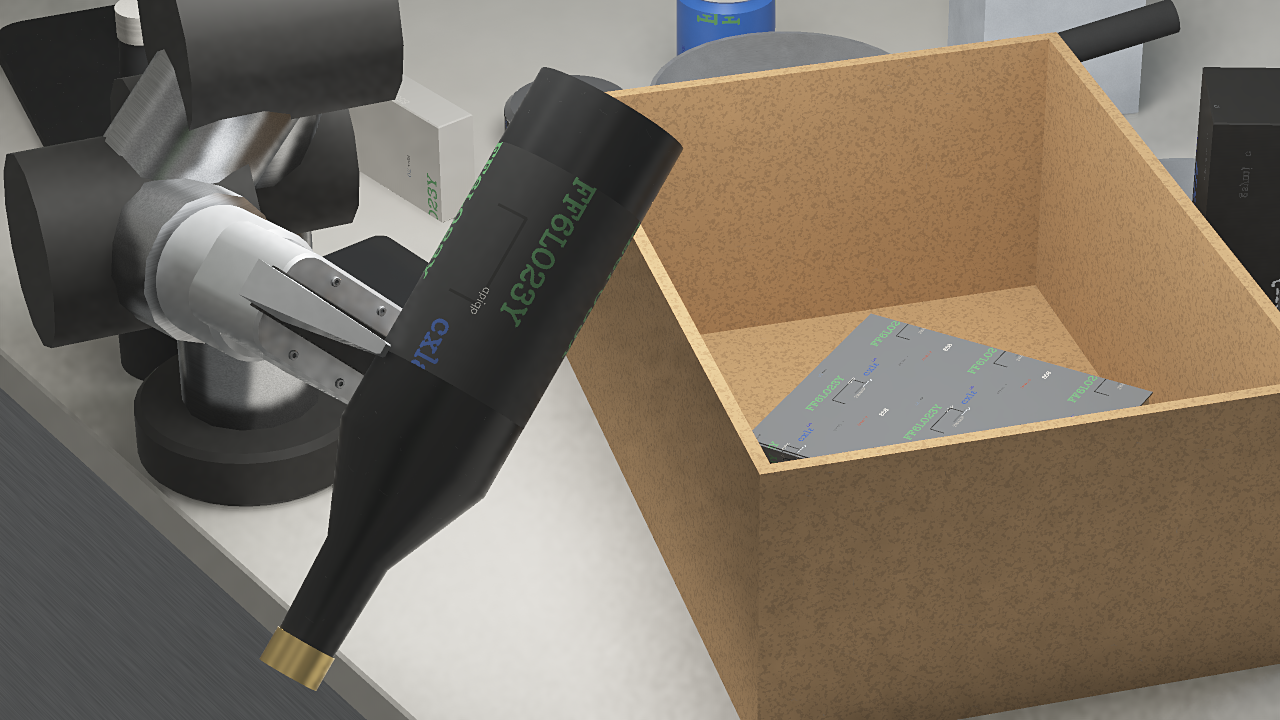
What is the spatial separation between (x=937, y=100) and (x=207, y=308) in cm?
56.7

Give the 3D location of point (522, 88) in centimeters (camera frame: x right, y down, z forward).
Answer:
(-7.6, -17.6, 244.9)

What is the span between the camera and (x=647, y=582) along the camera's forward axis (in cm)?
204.1

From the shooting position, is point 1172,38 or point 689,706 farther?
point 1172,38

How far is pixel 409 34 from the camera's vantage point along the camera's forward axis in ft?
8.505

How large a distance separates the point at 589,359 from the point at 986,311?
0.257m

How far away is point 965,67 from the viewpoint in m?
2.203

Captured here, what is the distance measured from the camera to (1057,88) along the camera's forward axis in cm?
220.6

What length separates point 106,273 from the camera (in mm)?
1887

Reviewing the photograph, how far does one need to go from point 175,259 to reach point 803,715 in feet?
1.275

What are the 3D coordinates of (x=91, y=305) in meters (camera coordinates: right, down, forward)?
(-0.274, -0.027, 1.894)

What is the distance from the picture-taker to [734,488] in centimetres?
187.7

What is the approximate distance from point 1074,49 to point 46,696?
1.281 metres

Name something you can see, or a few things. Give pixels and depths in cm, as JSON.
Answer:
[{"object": "bottle", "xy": [476, 345], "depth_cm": 171.0}]

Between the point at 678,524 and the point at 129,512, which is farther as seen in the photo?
the point at 129,512

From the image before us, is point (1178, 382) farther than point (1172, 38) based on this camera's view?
No

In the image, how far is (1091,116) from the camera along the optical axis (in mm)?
2156

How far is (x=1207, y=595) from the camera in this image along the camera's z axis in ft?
6.353
